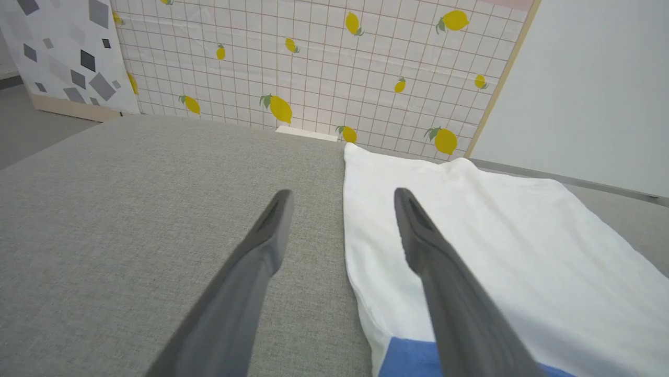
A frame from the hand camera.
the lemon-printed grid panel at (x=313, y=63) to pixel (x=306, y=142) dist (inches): 20.3
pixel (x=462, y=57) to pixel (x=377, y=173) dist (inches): 25.1
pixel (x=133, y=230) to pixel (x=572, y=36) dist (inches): 48.9
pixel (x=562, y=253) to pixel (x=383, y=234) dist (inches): 7.6
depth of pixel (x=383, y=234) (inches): 9.3
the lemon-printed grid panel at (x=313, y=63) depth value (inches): 32.2
